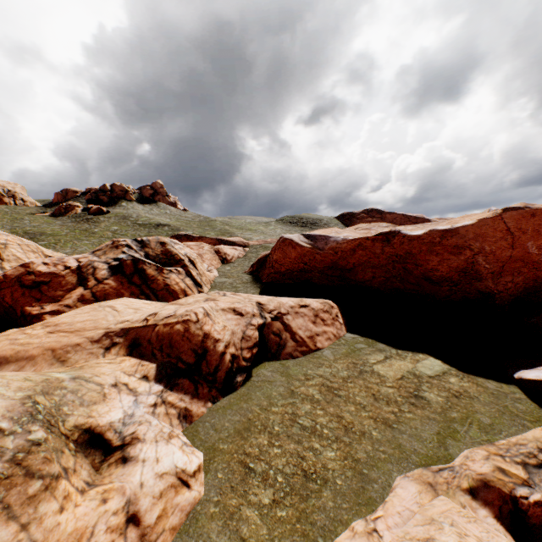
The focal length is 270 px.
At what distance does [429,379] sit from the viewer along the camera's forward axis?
15.5 m

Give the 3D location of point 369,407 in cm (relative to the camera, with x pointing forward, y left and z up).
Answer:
(1343, -489, -678)

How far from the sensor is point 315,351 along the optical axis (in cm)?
1819

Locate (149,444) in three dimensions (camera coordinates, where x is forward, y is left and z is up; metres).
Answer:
(9.69, 4.34, -6.19)

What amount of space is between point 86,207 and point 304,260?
58.2 m

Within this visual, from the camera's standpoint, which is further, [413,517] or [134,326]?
[134,326]

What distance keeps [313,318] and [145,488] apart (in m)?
14.0

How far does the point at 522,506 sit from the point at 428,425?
17.6 ft

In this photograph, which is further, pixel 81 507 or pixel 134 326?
pixel 134 326

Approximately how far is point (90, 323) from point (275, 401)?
11.8 m

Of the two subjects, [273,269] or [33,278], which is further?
[273,269]

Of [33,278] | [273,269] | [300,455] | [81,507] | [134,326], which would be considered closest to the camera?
[81,507]

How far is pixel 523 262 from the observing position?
22.7 m

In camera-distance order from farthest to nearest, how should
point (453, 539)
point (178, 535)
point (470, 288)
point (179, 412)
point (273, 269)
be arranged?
point (273, 269)
point (470, 288)
point (179, 412)
point (178, 535)
point (453, 539)

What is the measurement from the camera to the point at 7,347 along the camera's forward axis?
14.1m

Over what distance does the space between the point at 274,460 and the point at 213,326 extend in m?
6.98

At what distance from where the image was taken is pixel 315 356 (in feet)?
57.8

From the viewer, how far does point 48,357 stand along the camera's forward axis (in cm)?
1374

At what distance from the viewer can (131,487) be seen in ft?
27.2

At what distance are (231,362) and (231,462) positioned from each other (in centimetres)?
470

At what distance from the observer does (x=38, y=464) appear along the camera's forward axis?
6.64 metres

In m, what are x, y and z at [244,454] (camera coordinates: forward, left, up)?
(10.61, 1.04, -7.18)

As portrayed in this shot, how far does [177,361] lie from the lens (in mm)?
13383
